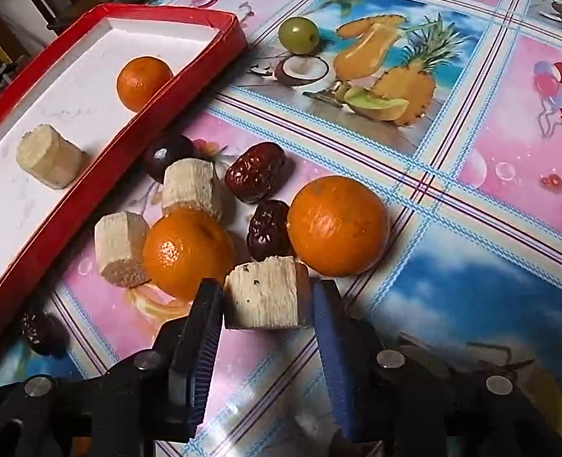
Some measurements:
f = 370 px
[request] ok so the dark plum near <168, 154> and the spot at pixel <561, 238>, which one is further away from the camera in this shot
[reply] dark plum near <168, 154>
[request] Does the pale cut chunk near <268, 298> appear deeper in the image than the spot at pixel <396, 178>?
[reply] no
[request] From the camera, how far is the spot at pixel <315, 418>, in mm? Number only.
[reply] 121
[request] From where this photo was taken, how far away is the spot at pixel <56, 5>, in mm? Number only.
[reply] 1242
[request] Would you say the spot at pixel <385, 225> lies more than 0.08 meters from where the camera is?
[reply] yes
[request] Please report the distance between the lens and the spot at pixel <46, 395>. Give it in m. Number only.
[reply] 0.062
